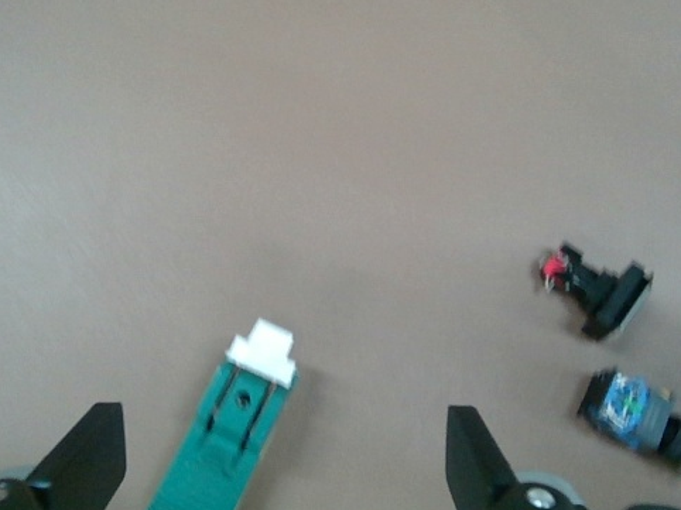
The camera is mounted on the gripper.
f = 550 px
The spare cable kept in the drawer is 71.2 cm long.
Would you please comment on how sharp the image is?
Somewhat blurry and soft.
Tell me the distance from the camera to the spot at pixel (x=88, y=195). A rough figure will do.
From where the picture was taken, the spot at pixel (x=88, y=195) is about 38 centimetres away.
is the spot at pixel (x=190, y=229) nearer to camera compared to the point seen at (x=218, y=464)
No
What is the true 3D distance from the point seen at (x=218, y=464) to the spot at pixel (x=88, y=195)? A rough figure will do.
The distance separating the point seen at (x=218, y=464) and the spot at pixel (x=88, y=195) is roughly 21 centimetres.
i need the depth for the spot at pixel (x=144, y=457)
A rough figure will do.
From the lens, the spot at pixel (x=144, y=457) is about 33 centimetres away.
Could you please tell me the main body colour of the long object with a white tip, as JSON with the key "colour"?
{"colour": "teal green"}
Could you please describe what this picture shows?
A few small objects, including a long one with a pale tip and two small dark devices, lie on a plain surface, with parts of a gripper visible at the bottom edge.
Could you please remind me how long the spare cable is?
71.2 cm
